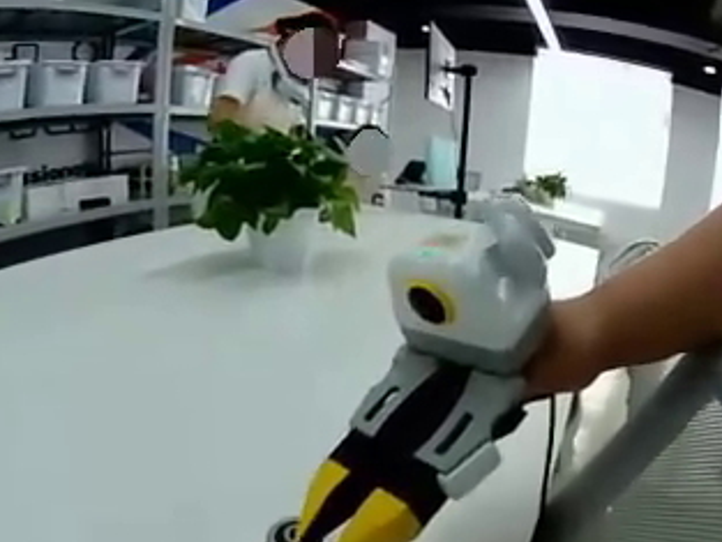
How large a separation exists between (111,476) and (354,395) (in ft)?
0.852

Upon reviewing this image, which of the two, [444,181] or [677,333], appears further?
[444,181]

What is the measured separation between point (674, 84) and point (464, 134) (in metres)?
3.938

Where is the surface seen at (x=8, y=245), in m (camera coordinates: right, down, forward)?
(-1.902, -0.249, 2.182)

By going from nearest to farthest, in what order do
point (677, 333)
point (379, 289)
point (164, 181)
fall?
point (677, 333) < point (379, 289) < point (164, 181)

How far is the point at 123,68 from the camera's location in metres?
2.127

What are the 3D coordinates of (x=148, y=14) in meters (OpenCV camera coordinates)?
(-1.100, -1.460, 2.234)

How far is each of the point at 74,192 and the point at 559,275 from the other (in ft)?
7.689

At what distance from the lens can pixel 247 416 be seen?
44.4 cm

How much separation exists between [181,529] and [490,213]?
283 mm

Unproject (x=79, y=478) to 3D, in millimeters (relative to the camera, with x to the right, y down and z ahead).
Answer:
(-230, 157, 323)

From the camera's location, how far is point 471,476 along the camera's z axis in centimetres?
21.4

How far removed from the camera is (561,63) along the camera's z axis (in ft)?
16.073

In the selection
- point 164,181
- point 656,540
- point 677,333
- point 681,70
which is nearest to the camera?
point 656,540

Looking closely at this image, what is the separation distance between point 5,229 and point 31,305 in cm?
151.6

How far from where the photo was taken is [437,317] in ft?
0.785

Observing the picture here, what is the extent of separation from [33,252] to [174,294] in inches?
85.15

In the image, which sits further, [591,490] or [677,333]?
[591,490]

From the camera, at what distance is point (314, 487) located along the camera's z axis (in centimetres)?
23.5

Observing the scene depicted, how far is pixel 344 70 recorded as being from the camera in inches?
161.92

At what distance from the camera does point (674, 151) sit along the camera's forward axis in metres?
4.461

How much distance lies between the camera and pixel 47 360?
521 mm
